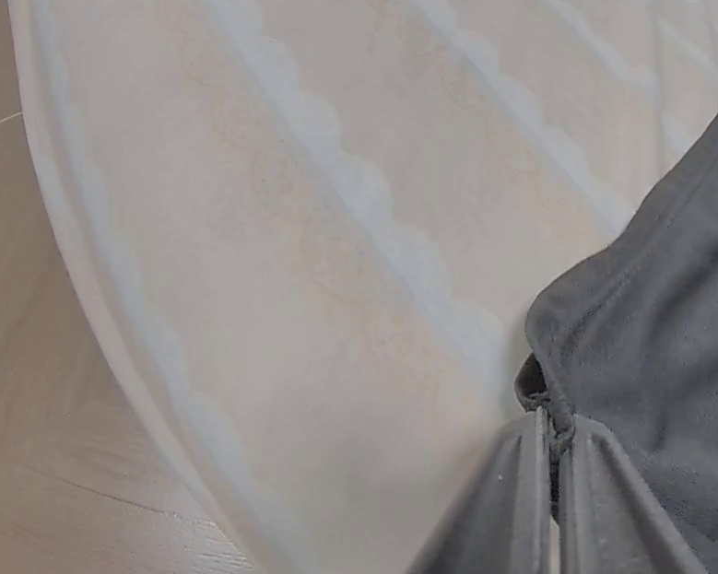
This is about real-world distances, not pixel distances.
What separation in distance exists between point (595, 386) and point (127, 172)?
0.495 feet

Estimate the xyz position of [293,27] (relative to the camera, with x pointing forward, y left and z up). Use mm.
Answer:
(170, 30, 94)

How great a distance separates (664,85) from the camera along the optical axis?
0.192m

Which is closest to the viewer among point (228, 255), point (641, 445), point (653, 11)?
point (641, 445)

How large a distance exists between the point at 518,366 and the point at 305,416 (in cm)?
5.9

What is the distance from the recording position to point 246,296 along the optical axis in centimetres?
13.8

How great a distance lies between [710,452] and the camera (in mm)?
115

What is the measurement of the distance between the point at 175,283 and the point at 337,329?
4.7 centimetres

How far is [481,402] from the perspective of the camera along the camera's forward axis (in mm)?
130

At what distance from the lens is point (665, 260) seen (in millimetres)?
139

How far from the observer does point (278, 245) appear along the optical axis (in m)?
0.142

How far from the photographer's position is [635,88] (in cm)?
18.6

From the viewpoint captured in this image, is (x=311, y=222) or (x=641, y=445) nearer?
(x=641, y=445)

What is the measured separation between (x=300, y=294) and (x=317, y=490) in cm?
5.1

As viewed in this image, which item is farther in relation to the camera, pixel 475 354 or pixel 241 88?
pixel 241 88

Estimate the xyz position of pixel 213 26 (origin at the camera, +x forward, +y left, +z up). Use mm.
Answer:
(166, 59, 91)

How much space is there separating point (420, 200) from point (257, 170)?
0.051 m

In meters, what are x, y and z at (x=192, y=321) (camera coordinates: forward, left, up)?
(0.138, 0.046, -0.010)

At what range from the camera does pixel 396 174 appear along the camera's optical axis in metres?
0.152

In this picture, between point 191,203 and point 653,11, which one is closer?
point 191,203

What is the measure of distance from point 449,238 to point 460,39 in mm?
94

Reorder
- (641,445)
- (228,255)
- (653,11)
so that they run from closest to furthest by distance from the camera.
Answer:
(641,445) → (228,255) → (653,11)

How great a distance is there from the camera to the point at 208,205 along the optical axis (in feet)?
0.477
